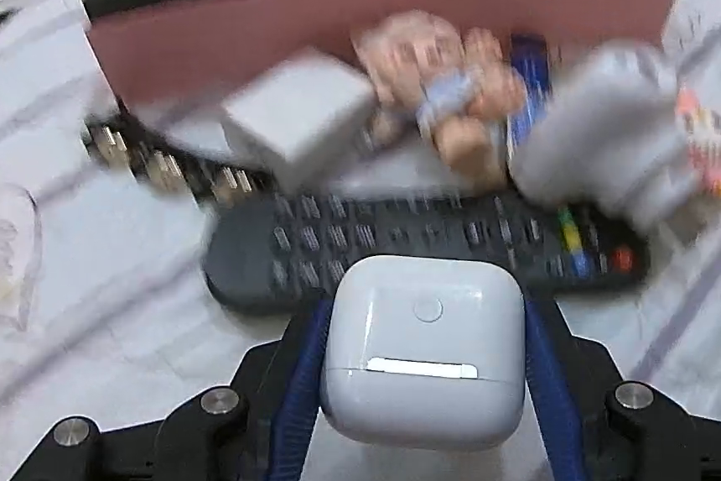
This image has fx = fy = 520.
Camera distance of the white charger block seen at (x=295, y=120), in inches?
roughly 7.1 in
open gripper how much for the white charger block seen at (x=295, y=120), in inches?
roughly 2.1 in
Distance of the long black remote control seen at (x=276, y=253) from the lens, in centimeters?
roughly 15.5 cm
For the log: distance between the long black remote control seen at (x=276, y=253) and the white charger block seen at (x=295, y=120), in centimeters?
roughly 5.1 cm
